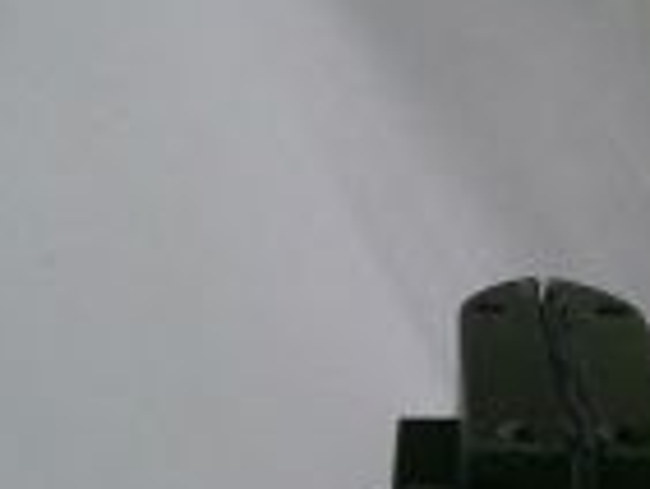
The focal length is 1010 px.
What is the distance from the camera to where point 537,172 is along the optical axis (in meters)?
0.185

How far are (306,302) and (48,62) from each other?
9.5 cm

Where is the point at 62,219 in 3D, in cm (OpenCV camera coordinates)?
(-5.4, -0.5, 21.8)

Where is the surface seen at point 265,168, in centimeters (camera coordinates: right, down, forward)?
(-1.1, -1.5, 20.6)

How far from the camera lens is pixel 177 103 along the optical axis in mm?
222

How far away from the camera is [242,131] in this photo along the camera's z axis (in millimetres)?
212

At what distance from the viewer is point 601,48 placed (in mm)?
193

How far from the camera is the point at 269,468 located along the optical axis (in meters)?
0.175

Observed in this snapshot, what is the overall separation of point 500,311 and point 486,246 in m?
0.070

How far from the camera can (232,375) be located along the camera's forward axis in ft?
0.611

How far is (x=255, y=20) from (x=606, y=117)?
0.083 meters

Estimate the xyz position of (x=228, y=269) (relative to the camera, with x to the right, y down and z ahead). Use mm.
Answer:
(-18, 5, 197)

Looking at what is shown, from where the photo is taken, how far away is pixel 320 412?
0.177 m

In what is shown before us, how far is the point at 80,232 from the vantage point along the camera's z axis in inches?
8.42

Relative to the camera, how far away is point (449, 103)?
19.8 centimetres

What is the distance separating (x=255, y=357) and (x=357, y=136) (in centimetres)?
4.9

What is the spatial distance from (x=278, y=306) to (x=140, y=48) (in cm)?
7.7

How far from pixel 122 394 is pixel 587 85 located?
106 millimetres
